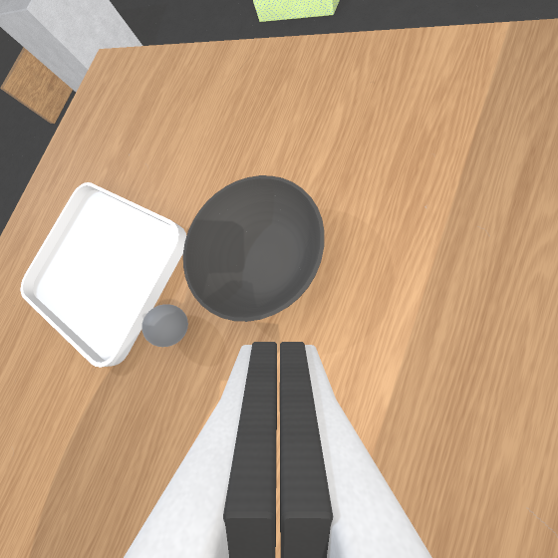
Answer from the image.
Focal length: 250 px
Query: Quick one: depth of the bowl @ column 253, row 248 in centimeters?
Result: 24.2 centimetres
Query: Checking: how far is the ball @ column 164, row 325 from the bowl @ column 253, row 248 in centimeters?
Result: 10.6 centimetres
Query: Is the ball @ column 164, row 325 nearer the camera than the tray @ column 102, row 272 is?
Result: Yep
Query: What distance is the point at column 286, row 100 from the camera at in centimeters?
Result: 27.7 centimetres
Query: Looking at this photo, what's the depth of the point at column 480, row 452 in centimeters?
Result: 16.0 centimetres
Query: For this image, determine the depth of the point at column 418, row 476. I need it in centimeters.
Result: 16.7 centimetres
